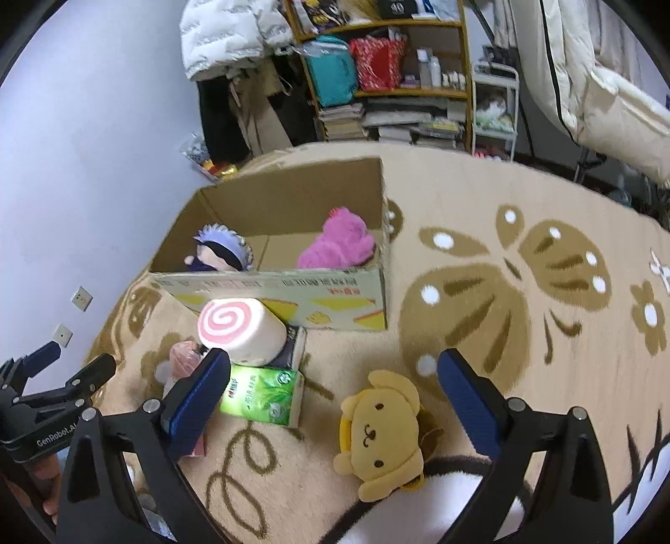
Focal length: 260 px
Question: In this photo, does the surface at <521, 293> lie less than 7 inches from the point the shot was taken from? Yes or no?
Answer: no

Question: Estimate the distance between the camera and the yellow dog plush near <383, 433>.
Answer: 6.5 inches

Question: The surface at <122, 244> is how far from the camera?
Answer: 35.1 inches

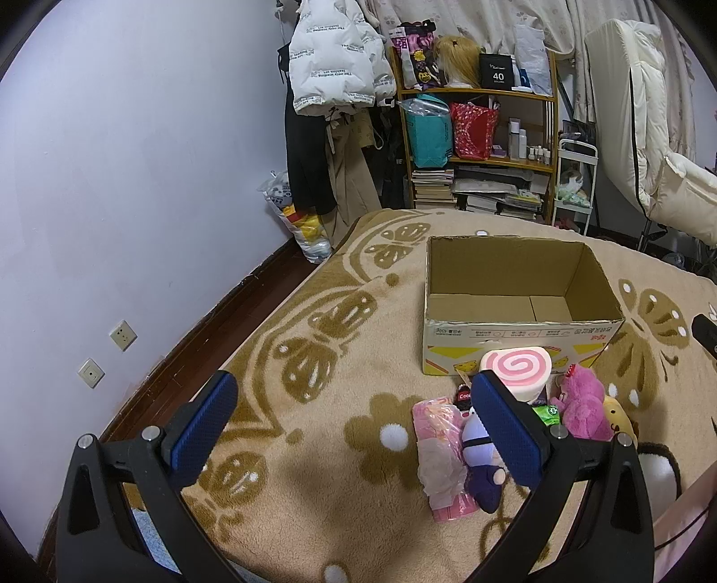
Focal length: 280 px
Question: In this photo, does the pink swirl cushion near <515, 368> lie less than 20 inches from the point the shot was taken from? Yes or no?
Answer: yes

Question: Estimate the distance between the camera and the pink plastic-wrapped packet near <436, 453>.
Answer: 9.0 inches

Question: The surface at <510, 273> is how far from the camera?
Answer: 14.1 inches

